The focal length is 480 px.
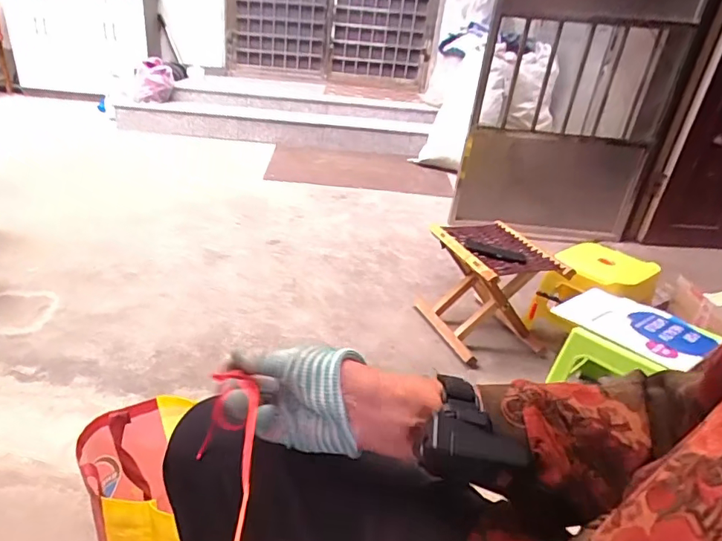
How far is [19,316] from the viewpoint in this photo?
1361 millimetres

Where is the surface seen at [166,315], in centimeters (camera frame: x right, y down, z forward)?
(-58.9, 13.7, 141.3)

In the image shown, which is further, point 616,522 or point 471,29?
point 471,29

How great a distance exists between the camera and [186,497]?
0.434 m

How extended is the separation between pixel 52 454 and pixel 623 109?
2.317m

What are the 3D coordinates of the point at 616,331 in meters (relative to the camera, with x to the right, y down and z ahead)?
(0.548, 0.132, 1.104)

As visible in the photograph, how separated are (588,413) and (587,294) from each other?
96.1 centimetres

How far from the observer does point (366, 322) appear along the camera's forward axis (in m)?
1.516

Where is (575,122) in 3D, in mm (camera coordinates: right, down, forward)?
(892, -618, 2122)

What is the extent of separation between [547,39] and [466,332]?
175.6 centimetres

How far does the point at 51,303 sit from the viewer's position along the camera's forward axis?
143.9 centimetres

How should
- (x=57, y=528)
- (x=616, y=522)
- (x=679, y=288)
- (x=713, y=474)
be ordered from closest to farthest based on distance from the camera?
(x=713, y=474), (x=616, y=522), (x=57, y=528), (x=679, y=288)

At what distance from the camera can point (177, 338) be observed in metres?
1.341

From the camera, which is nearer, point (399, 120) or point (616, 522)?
point (616, 522)

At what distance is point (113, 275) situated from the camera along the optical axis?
1620 millimetres

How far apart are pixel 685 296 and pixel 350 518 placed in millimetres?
1289

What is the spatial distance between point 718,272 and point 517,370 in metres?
0.939

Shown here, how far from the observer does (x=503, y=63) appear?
2370 millimetres

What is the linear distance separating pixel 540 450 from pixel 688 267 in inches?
70.29

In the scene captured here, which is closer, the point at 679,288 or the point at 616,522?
the point at 616,522

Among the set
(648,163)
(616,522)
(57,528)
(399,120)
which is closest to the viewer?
(616,522)

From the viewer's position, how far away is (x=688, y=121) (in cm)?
197.1

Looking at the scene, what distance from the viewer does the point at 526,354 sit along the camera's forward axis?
144.0 centimetres
